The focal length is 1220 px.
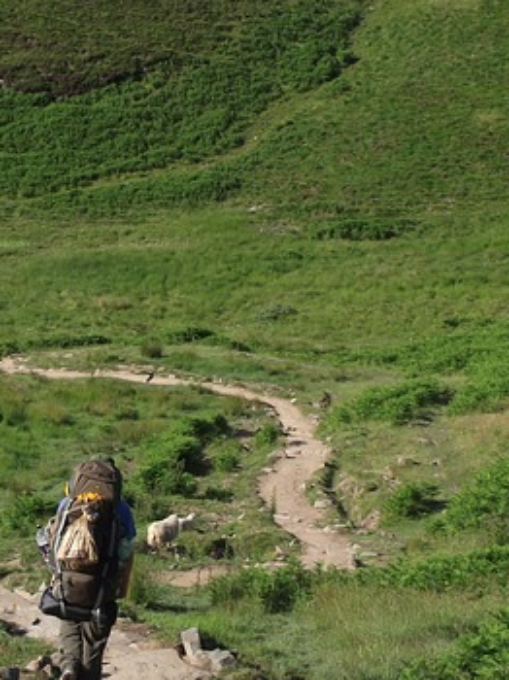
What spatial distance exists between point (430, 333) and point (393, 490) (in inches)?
556

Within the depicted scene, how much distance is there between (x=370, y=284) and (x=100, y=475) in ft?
89.6

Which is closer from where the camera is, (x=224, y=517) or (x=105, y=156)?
(x=224, y=517)

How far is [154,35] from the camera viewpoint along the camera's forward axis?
5470cm

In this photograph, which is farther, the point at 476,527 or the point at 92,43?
the point at 92,43

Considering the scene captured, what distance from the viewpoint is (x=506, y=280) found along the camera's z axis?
1363 inches

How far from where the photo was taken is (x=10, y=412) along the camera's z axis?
2122 cm

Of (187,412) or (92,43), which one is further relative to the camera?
(92,43)

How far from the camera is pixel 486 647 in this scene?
8.72 meters

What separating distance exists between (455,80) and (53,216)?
18.9m

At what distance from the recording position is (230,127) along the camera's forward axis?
4976 centimetres

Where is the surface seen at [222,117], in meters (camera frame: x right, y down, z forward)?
(-1.33, -9.21, 50.19)

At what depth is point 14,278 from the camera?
121ft

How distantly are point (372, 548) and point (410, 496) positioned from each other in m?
1.41

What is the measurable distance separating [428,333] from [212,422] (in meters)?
10.8

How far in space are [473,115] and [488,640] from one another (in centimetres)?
4230

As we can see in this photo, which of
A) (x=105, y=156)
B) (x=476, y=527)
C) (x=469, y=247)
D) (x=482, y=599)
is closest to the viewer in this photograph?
(x=482, y=599)

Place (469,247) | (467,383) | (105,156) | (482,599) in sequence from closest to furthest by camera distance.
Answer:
(482,599), (467,383), (469,247), (105,156)

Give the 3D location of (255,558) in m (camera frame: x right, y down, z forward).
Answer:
(0.01, 2.49, 14.18)

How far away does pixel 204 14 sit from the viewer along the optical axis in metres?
56.7

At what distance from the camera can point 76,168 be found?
47155 mm

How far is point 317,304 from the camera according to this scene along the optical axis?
34.3m

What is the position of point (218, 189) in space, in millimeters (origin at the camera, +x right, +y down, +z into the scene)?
(-1342, -5623, 45423)
